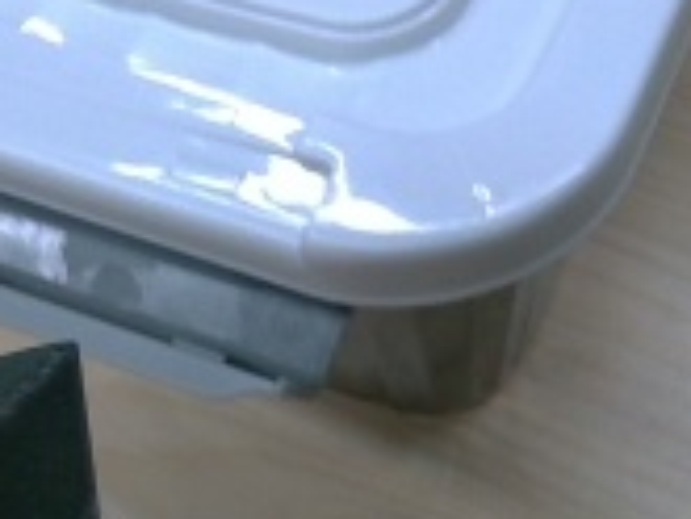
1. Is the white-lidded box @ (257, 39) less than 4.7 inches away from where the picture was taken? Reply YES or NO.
NO
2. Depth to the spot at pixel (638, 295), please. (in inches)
~10.4 inches
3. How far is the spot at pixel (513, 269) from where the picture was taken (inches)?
~5.3 inches
